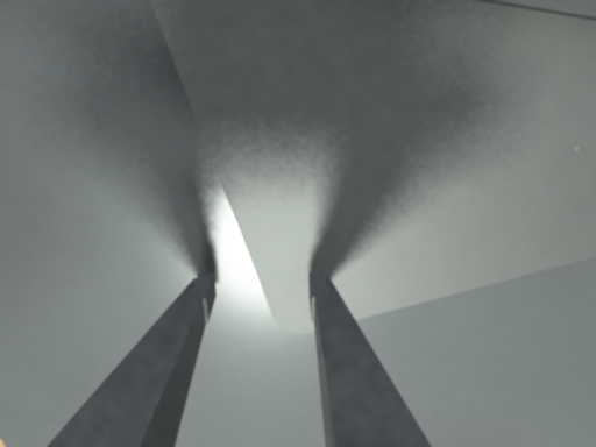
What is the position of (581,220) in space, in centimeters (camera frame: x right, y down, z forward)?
(10.8, -0.1, 15.7)

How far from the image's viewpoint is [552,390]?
189mm

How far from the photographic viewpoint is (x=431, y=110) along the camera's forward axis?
0.140 metres

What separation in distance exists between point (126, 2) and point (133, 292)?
0.341 ft

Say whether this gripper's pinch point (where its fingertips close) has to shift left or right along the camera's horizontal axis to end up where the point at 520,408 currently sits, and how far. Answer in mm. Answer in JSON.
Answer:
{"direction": "right", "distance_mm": 118}

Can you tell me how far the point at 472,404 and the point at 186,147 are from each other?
0.557 feet

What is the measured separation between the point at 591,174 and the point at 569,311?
2.38 inches

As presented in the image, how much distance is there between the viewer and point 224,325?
0.564ft

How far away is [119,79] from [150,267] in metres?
0.069

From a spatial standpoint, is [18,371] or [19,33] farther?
[18,371]

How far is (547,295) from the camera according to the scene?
170mm

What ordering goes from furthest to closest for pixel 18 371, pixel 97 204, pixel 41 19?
pixel 18 371 → pixel 97 204 → pixel 41 19

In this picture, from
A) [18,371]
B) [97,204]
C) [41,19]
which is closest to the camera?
[41,19]

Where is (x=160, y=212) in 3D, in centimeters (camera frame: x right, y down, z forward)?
(-5.1, -0.4, 15.3)

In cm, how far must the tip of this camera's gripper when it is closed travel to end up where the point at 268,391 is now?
5.9

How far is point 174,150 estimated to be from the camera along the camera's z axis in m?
0.145

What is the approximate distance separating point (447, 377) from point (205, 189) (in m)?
0.135

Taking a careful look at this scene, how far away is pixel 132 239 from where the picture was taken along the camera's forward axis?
157 millimetres

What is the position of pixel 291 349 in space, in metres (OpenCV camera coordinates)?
(-0.003, 0.054, 0.177)

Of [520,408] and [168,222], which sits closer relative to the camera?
[168,222]

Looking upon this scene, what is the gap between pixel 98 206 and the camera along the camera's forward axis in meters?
0.152

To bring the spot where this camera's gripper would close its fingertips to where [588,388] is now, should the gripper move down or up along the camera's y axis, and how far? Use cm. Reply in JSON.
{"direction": "down", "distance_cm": 5.3}

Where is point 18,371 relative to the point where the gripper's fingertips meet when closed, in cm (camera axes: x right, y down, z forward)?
(-10.7, 4.1, 2.0)

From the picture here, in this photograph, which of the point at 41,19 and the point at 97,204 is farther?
the point at 97,204

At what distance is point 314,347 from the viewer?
0.581 feet

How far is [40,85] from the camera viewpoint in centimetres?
13.6

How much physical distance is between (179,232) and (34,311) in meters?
0.071
